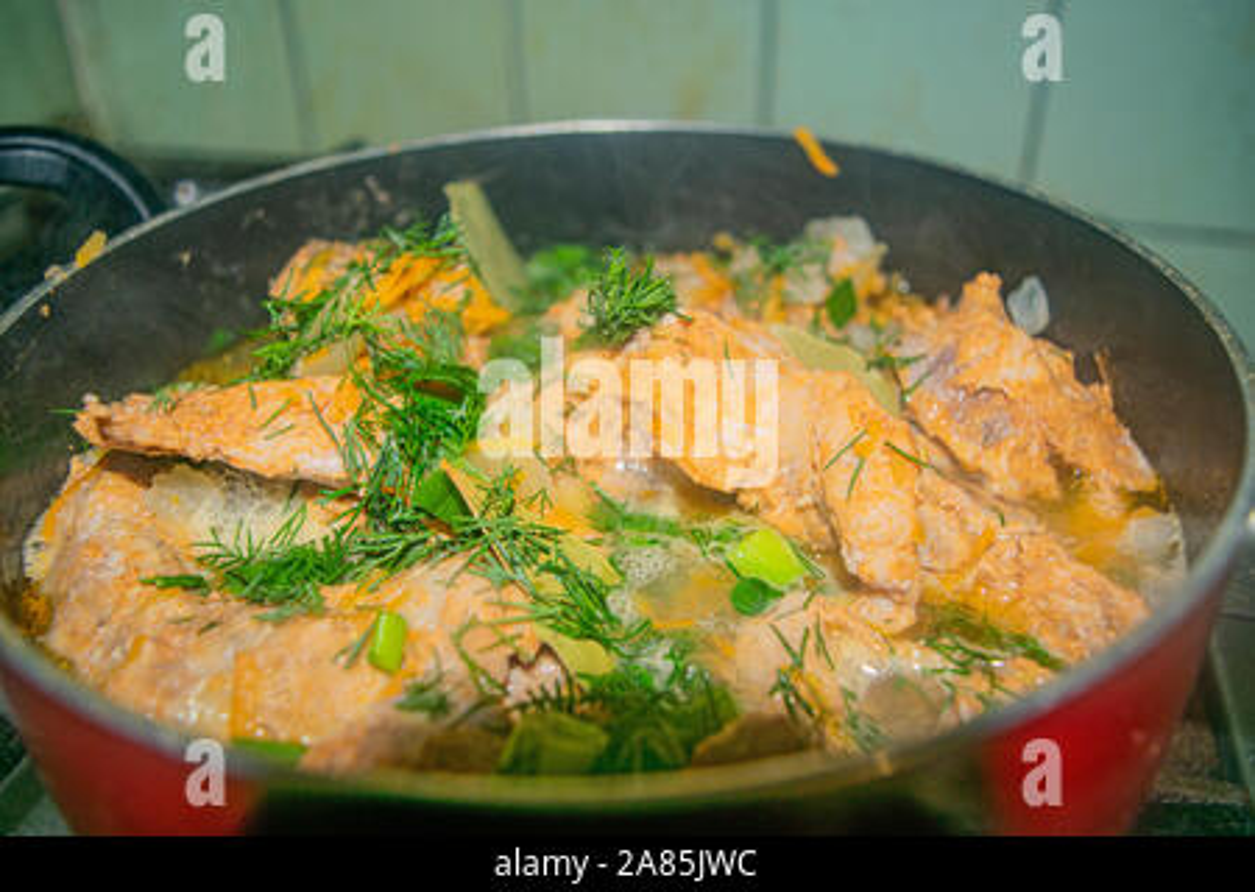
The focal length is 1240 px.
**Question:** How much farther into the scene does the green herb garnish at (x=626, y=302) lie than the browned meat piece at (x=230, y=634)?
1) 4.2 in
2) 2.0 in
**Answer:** 2)

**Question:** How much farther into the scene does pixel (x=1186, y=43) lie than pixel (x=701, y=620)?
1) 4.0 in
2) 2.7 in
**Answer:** 1)

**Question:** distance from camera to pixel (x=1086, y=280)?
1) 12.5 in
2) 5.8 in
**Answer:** 1)

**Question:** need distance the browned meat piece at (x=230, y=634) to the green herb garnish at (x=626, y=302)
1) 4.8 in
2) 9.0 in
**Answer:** 1)

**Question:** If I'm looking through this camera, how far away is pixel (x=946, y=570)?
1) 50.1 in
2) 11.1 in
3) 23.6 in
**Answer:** 2)

